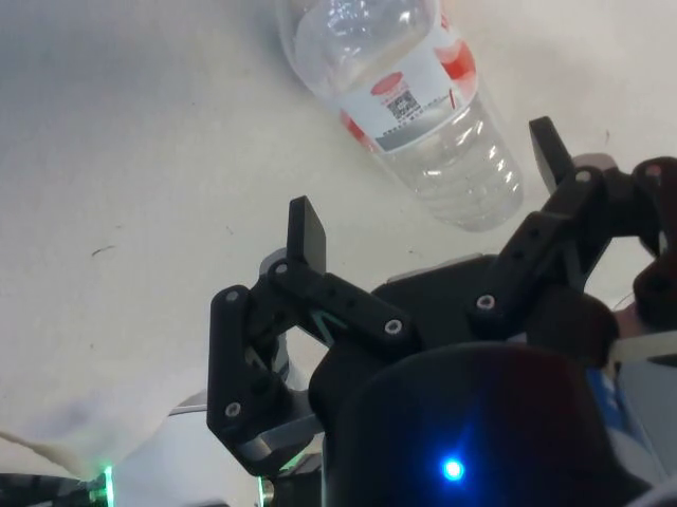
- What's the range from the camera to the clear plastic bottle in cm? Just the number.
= 26.0
